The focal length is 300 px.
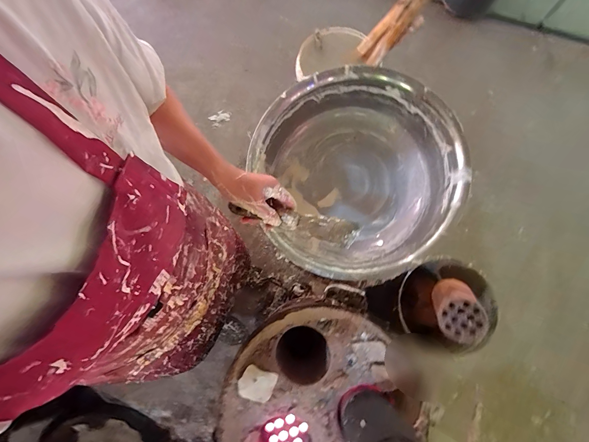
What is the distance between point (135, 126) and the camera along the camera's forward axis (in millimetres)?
289

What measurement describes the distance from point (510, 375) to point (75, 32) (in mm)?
1737

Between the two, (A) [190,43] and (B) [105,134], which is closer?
(B) [105,134]

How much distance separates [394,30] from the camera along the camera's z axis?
87.5 centimetres

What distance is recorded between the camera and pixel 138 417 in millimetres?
1273

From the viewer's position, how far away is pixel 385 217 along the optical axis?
0.839m

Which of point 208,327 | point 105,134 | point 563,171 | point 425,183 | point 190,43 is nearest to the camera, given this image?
point 105,134

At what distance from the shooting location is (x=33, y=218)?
0.623 feet

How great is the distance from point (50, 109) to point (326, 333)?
53.7 centimetres

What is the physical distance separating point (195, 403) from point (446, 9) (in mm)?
2498

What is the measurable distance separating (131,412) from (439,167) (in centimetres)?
153.9

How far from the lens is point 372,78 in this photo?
29.62 inches

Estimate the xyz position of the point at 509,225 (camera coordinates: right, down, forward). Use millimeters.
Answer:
(1049, 22, 1441)

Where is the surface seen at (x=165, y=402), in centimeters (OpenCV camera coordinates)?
(-55.8, 78.7, 128.3)

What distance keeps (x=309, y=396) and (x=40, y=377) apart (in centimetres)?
45.1

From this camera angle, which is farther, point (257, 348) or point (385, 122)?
point (385, 122)

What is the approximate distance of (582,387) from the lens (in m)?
1.280

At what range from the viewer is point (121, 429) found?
1204 mm

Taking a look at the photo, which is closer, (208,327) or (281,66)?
(208,327)

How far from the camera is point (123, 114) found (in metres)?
0.269

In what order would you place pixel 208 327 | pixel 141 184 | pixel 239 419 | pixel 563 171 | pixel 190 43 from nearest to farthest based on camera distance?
pixel 141 184, pixel 239 419, pixel 208 327, pixel 563 171, pixel 190 43

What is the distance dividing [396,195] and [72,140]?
81.2 centimetres

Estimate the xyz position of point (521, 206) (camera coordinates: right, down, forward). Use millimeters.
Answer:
(1117, -73, 1457)
